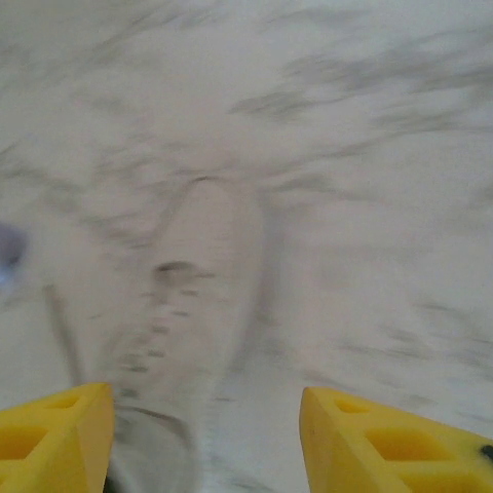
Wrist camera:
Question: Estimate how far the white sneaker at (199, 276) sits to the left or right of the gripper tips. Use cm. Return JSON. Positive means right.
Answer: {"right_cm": -0.5}

